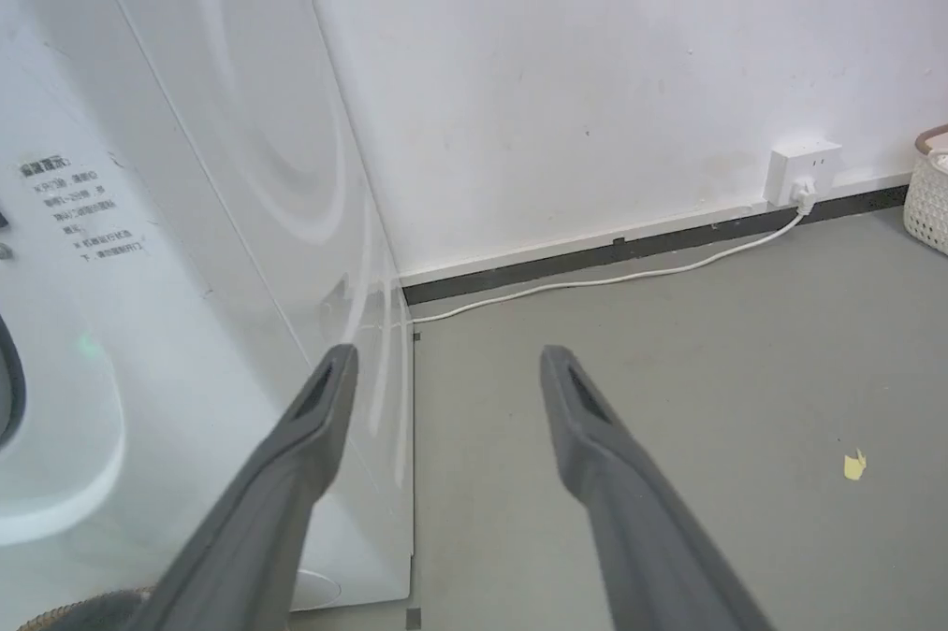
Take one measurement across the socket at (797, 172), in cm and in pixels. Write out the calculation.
Actual size ≈ 10.9 cm
Endpoints: (767, 172), (837, 172)
Size in the image = 837 − 767 = 70 px
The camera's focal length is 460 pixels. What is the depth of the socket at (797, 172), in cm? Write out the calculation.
Distance from the camera = focal length × actual size ÷ size in the image = 460 × 10.9 ÷ 70 = 71.6 cm
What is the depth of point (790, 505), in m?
0.475
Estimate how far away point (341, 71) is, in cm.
62.5
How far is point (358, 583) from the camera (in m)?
0.431
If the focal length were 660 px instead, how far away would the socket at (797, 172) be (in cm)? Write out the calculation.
Distance from the camera = focal length × actual size ÷ size in the image = 660 × 10.9 ÷ 70 = 102.8 cm
